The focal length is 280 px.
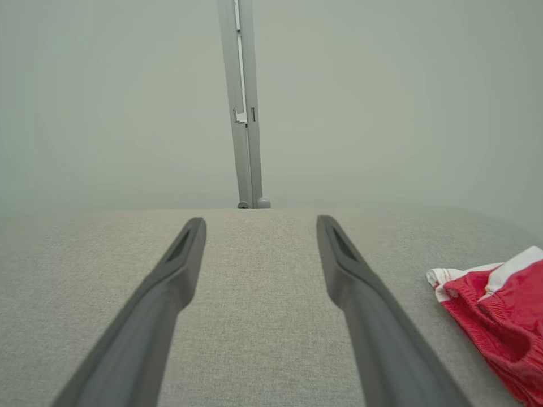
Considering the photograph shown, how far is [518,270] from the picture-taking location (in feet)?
0.888

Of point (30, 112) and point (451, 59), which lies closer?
point (451, 59)

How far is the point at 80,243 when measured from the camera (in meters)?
0.411

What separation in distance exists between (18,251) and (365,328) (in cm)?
53.3

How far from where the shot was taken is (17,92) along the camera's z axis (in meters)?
0.711

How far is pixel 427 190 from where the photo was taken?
77.6 centimetres

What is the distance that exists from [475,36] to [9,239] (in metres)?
0.997

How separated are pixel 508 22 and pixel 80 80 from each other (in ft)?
3.313

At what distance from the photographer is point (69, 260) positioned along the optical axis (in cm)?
37.1

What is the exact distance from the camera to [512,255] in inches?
14.72

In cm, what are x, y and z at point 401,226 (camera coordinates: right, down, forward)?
(19.6, 3.6, 43.7)

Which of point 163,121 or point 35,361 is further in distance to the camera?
point 163,121

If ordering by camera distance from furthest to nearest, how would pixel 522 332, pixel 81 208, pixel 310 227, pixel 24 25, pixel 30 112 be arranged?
pixel 81 208, pixel 30 112, pixel 24 25, pixel 310 227, pixel 522 332

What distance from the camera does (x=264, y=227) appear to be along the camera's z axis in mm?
438

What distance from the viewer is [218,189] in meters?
0.810

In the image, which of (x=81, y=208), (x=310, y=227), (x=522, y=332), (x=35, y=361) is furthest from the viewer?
(x=81, y=208)

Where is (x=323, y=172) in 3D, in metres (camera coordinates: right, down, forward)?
(0.143, -0.084, 0.776)

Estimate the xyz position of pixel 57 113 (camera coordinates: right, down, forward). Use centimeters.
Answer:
(-60.2, -25.3, 73.3)

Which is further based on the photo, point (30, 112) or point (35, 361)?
point (30, 112)

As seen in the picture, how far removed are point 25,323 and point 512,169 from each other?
1010mm

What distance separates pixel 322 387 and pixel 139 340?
213 mm

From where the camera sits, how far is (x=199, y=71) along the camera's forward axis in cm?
67.3

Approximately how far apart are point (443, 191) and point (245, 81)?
594 mm
